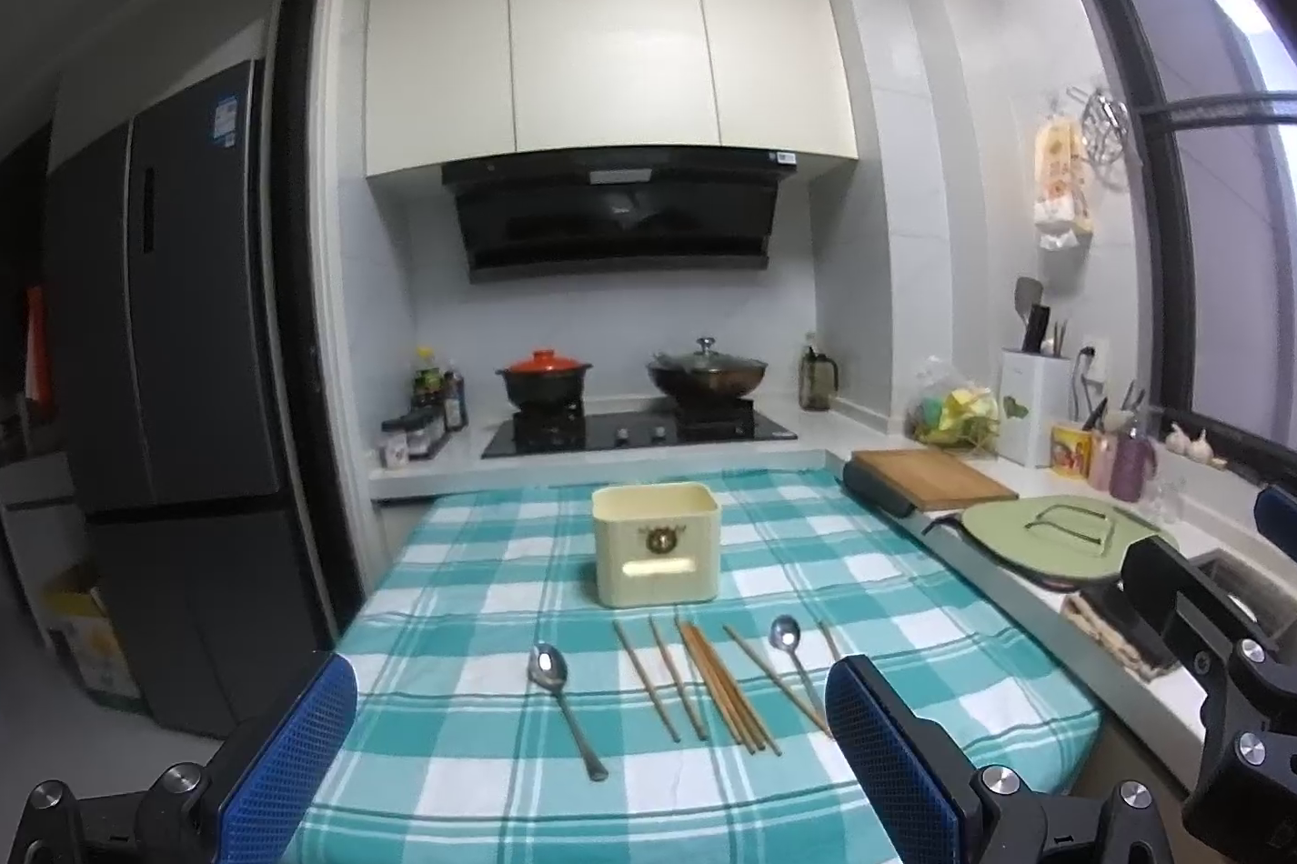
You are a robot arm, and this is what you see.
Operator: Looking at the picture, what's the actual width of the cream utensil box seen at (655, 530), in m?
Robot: About 0.154 m.
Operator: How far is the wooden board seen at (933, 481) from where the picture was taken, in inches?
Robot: Close to 33.4 in.
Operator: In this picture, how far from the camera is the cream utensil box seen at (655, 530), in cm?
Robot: Maybe 67.8 cm.
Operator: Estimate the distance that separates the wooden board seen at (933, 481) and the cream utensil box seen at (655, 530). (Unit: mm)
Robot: It's about 553 mm.
